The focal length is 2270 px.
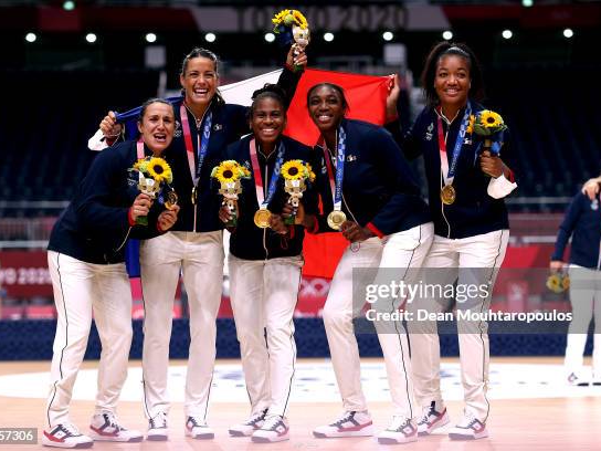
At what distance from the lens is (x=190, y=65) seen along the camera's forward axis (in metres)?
13.0

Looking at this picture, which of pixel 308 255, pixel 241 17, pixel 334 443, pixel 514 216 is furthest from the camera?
pixel 241 17

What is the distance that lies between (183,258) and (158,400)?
0.81 m

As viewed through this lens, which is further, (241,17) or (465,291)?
(241,17)

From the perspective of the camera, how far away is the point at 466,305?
12386 millimetres

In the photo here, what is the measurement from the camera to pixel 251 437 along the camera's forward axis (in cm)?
1237

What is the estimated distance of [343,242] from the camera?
570 inches

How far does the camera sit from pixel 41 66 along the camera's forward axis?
163ft

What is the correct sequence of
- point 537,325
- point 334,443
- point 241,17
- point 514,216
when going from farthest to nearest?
point 241,17 → point 514,216 → point 537,325 → point 334,443

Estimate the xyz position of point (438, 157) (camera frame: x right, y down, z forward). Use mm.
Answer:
(764, -377, 12636)

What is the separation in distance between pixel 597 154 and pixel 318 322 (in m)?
20.9

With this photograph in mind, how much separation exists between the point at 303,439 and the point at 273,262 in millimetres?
1039

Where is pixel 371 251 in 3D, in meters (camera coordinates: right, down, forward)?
(0.40, 0.14, 12.69)

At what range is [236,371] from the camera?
2159 centimetres

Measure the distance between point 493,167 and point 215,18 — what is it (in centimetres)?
3600

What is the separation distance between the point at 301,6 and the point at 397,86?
1321 inches

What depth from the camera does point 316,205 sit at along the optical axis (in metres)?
12.9

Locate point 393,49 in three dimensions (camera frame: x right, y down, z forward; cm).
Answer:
(204, -385, 4970)

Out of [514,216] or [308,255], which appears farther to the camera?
[514,216]

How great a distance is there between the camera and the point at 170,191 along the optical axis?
12.1 meters

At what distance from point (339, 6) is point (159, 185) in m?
35.7

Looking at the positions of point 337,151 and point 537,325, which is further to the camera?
point 537,325

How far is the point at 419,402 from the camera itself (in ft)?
42.6
